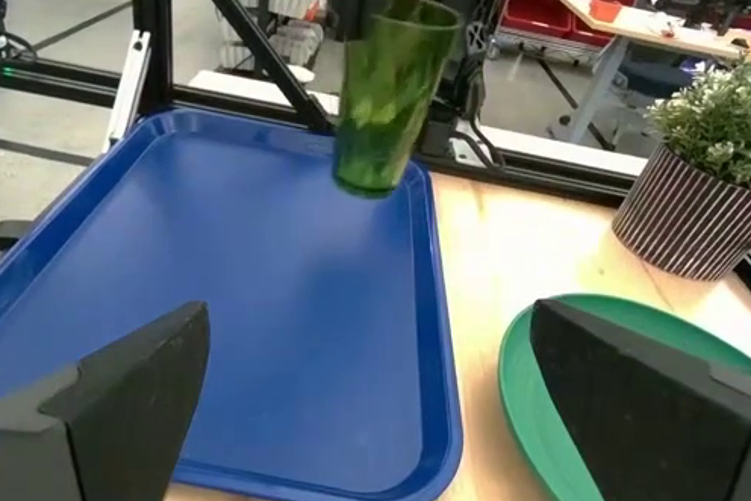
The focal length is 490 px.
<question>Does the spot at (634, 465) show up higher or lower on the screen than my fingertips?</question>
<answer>lower</answer>
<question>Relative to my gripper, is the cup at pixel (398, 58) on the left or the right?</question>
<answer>right</answer>
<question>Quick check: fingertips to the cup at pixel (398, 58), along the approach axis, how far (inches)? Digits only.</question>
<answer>11</answer>
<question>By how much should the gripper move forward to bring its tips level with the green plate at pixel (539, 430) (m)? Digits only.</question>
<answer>0.18</answer>
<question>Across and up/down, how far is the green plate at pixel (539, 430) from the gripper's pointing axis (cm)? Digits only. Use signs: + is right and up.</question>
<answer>14, -19</answer>
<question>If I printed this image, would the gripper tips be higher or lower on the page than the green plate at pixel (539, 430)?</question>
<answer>higher</answer>
